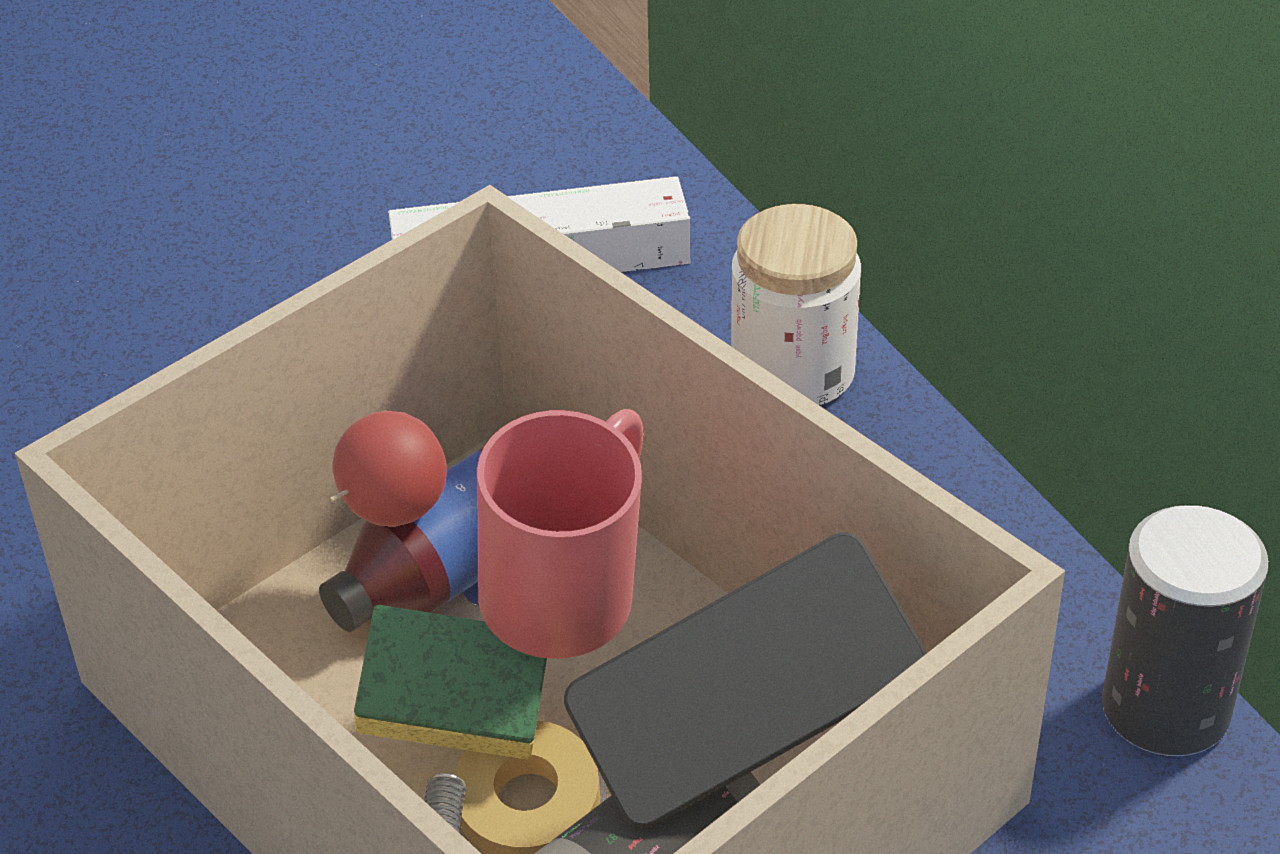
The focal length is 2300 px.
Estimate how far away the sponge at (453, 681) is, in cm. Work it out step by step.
Physical size ≈ 8.8 cm
Edges: (362, 668), (540, 695)
Apparent size = sqrt((540 - 362)^2 + (695 - 668)^2) = 180 px
Depth = focal length * physical size / apparent size = 2300 * 8.8 / 180 = 112.4 cm
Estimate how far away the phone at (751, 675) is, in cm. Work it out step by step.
Physical size ≈ 15.7 cm
Edges: (595, 763), (894, 596)
Apparent size = sqrt((894 - 595)^2 + (763 - 596)^2) = 342 px
Depth = focal length * physical size / apparent size = 2300 * 15.7 / 342 = 105.6 cm
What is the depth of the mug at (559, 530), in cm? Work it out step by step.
Physical size ≈ 12.2 cm
Edges: (559, 411), (561, 657)
Apparent size = sqrt((561 - 559)^2 + (657 - 411)^2) = 246 px
Depth = focal length * physical size / apparent size = 2300 * 12.2 / 246 = 114.1 cm
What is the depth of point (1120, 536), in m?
1.884
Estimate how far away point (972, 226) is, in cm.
191.5
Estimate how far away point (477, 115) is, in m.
1.586
